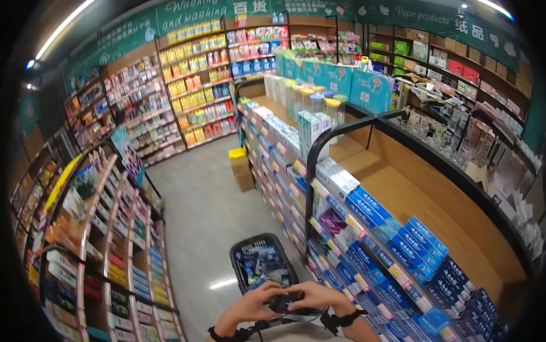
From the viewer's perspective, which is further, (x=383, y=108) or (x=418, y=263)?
(x=383, y=108)

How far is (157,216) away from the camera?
1848 mm

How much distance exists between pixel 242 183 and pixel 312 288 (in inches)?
74.93

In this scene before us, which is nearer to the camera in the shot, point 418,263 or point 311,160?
point 418,263

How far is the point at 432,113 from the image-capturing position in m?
1.520

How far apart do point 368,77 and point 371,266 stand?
33.65 inches

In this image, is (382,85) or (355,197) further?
(382,85)

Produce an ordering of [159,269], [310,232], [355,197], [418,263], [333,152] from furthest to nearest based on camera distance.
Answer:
[159,269] > [310,232] > [333,152] > [355,197] > [418,263]

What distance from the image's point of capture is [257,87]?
1526mm

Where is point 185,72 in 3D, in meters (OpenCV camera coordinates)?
(-1.376, -1.526, 2.252)

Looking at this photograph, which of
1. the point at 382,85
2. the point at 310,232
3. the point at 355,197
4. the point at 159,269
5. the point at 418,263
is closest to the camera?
the point at 418,263

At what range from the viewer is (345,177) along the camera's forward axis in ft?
2.057

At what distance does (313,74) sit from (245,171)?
4.622 feet

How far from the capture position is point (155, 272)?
1.219m

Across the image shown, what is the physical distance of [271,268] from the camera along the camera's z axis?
1147mm

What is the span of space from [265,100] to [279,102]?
25.3 centimetres

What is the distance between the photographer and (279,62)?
1.339m

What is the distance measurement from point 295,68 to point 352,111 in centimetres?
64.3

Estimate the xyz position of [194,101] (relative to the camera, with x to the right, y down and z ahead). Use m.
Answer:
(-1.302, -1.128, 2.610)

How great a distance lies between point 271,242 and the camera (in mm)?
1311

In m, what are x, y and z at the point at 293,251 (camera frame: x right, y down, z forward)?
(0.190, 0.766, 1.601)

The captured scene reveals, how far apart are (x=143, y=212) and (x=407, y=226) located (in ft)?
6.983

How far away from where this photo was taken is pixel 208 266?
195.4cm
